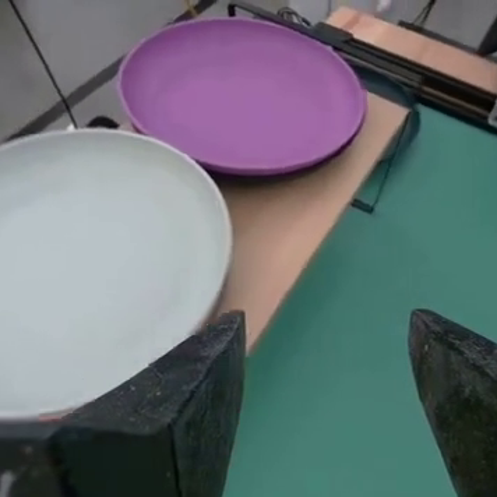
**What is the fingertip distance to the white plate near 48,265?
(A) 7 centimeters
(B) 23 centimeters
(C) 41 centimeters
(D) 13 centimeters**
B

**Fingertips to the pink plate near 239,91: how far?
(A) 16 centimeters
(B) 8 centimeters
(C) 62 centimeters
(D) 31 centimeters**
D

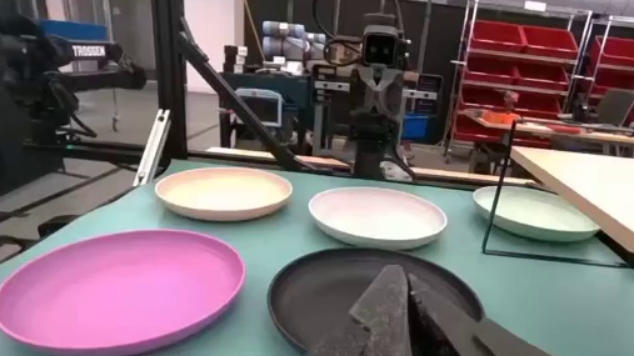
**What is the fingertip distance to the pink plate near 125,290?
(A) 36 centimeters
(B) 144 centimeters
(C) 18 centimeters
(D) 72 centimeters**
A

